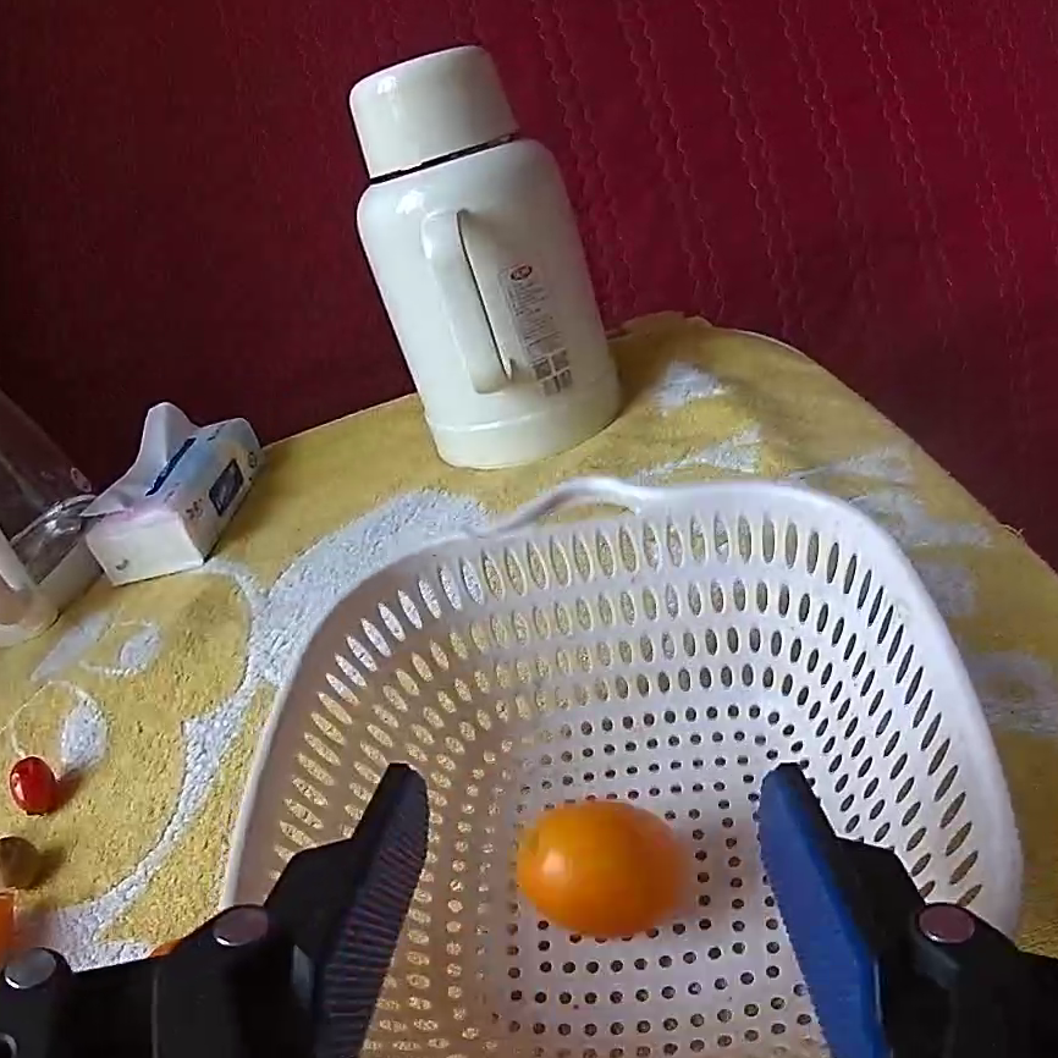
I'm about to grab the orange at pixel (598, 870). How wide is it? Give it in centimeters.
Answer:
roughly 4.2 centimeters
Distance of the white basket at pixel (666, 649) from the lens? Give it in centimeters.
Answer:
Around 24.3 centimeters.
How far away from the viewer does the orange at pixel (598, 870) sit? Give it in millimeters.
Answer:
That's 175 millimeters.
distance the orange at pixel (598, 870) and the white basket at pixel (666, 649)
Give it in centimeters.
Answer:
8.7 centimeters or so.
